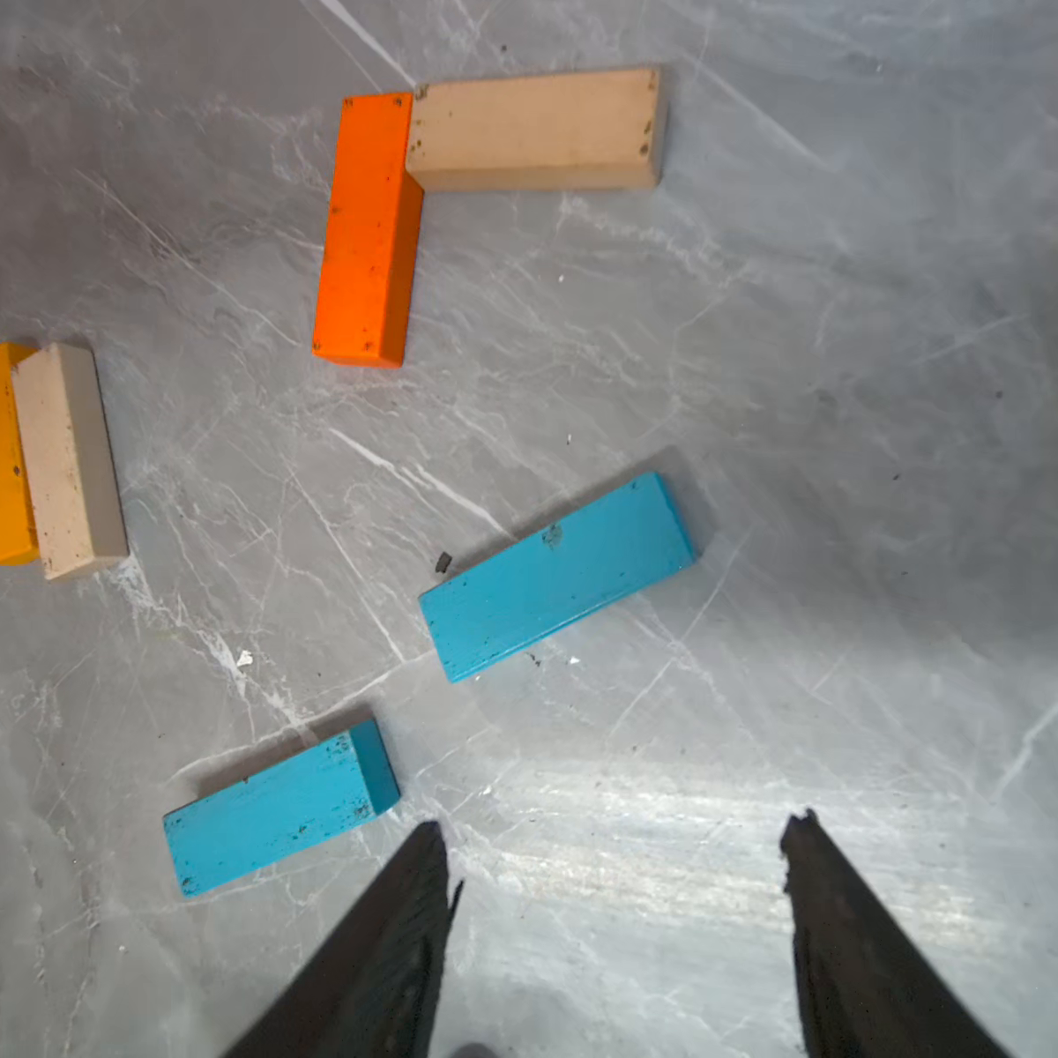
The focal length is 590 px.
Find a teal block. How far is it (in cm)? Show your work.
Position in the image: (560, 577)
Edge pixels: (432, 638), (679, 514)
Size in the image = √((679 − 432)² + (638 − 514)²) = 276 px
Real size ≈ 9.0 cm
Depth = focal length × real size ÷ size in the image = 590 × 9.0 ÷ 276 = 19.2 cm
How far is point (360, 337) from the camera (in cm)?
20.9
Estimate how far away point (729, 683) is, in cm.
18.6
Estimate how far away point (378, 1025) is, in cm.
7.1
